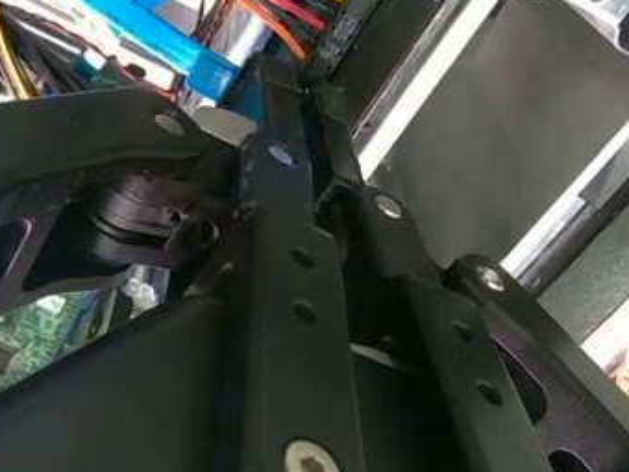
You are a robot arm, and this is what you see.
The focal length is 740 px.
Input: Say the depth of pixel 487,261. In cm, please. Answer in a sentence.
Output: The image puts pixel 487,261 at a depth of 13.0 cm.
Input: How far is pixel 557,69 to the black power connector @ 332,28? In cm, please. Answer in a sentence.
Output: The real-world distance between pixel 557,69 and the black power connector @ 332,28 is approximately 10.1 cm.
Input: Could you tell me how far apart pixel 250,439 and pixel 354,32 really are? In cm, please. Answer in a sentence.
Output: The Euclidean distance from pixel 250,439 to pixel 354,32 measures 10.6 cm.
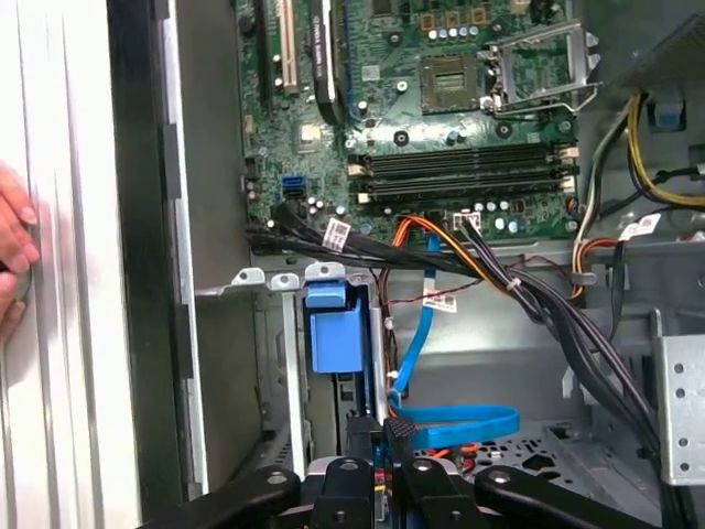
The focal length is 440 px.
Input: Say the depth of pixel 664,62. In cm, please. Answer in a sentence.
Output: The image puts pixel 664,62 at a depth of 24.9 cm.
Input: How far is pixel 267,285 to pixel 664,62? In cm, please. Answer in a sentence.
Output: The real-world distance between pixel 267,285 and pixel 664,62 is approximately 25.9 cm.
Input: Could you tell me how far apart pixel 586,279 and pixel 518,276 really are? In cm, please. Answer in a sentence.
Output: The Euclidean distance from pixel 586,279 to pixel 518,276 measures 5.3 cm.
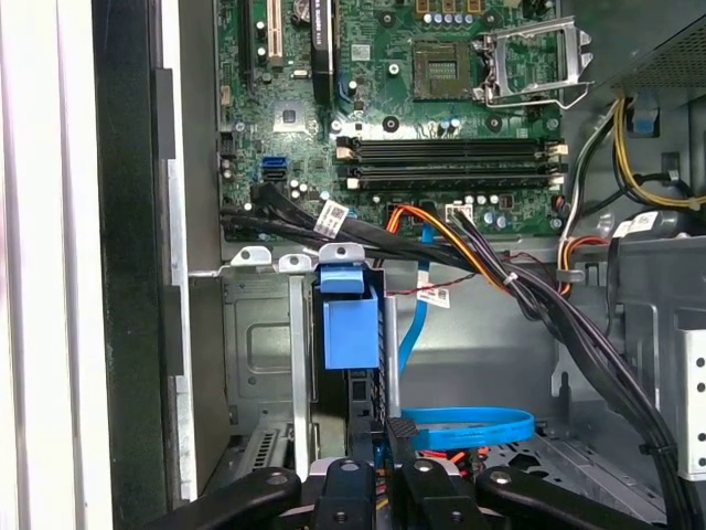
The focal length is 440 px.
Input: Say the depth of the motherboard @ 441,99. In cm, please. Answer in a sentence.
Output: The image puts the motherboard @ 441,99 at a depth of 31.1 cm.
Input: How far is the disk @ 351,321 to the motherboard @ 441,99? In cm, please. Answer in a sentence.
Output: The real-world distance between the disk @ 351,321 and the motherboard @ 441,99 is approximately 21.1 cm.
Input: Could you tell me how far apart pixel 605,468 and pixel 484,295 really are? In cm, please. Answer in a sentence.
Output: The Euclidean distance from pixel 605,468 to pixel 484,295 measures 13.4 cm.
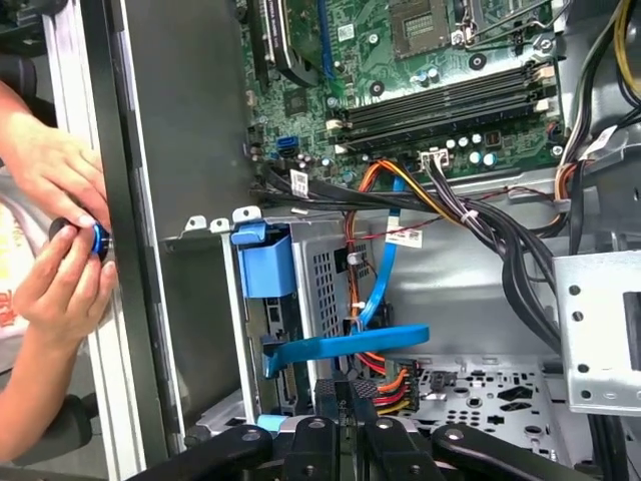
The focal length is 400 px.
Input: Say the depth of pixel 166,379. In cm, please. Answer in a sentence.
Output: The image puts pixel 166,379 at a depth of 22.5 cm.
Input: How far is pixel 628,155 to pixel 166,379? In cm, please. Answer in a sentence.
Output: The real-world distance between pixel 628,155 and pixel 166,379 is approximately 24.7 cm.
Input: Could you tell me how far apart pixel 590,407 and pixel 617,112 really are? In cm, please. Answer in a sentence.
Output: The Euclidean distance from pixel 590,407 to pixel 617,112 measures 20.9 cm.
